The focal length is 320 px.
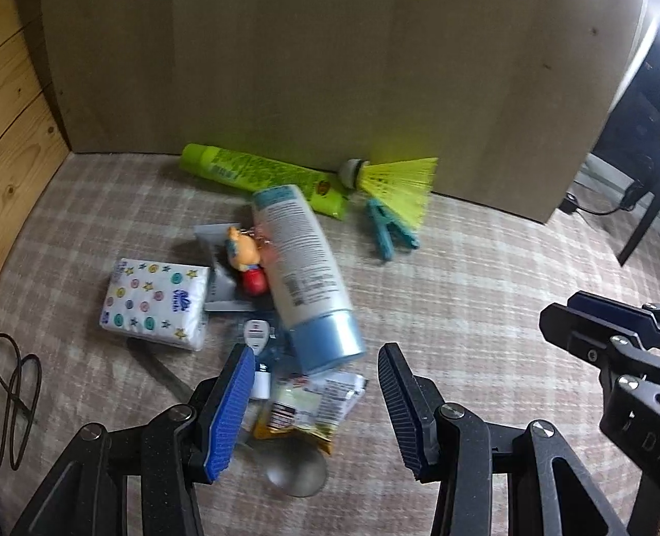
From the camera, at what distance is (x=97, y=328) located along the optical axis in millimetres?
187

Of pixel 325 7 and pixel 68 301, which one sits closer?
pixel 325 7

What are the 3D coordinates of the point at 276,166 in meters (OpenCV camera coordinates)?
(-0.046, -0.087, 0.261)

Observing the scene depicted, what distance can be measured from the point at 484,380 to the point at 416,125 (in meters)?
0.199

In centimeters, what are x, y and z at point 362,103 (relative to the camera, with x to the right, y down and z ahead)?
(2.5, -12.3, 21.4)

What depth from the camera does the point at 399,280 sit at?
0.228 m

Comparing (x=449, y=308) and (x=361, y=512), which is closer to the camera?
(x=361, y=512)

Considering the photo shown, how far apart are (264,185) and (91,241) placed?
162 millimetres

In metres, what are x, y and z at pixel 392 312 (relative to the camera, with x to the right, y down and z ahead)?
(0.043, 0.031, 0.217)

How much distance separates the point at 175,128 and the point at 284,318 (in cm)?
20.3

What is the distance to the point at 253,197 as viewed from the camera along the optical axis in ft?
0.766

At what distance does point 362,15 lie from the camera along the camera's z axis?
6.29 inches

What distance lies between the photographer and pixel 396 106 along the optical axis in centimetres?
21.5

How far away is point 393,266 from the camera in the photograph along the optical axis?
9.18 inches

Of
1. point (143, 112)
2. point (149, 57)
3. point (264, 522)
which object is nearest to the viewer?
point (264, 522)

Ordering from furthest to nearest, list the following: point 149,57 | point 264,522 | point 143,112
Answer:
point 143,112 → point 149,57 → point 264,522

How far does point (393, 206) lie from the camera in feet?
0.804

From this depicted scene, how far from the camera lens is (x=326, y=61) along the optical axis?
0.627 feet

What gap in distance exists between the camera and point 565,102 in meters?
0.181

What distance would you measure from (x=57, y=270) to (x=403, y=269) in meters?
0.294

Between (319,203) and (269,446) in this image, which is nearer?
(269,446)

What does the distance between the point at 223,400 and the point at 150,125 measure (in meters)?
0.276

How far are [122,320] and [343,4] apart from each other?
25.1 cm
